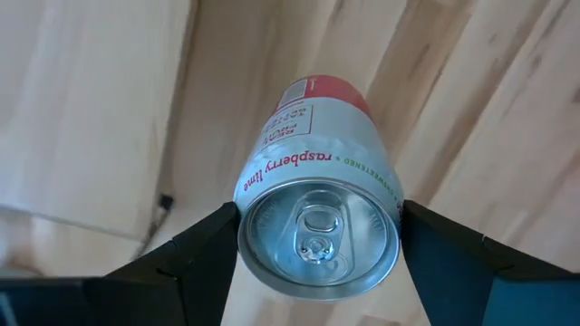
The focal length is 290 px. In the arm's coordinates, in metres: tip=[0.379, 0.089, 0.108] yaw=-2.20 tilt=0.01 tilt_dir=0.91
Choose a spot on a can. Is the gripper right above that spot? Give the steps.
Can: pixel (319, 191)
Where the gripper would land: (319, 217)
Gap right in the image ≈ -0.001 m
Gap up in the image ≈ 0.014 m
Image right, in the arm's axes = (cos(yaw), sin(yaw)) = (cos(-2.20), sin(-2.20)) = (-0.589, -0.808)
Image up, in the arm's axes = (-sin(yaw), cos(yaw)) = (0.808, -0.589)
Move = gap right × image right + gap up × image up = -0.001 × (-0.589, -0.808) + 0.014 × (0.808, -0.589) = (0.012, -0.007) m
Target = tip + move = (0.379, 0.089) + (0.012, -0.007) = (0.391, 0.082) m
Length of the move = √(0.012² + (-0.007)²) = 0.014 m
Lined up (within 0.02 m)? 0.014 < 0.02, so yes
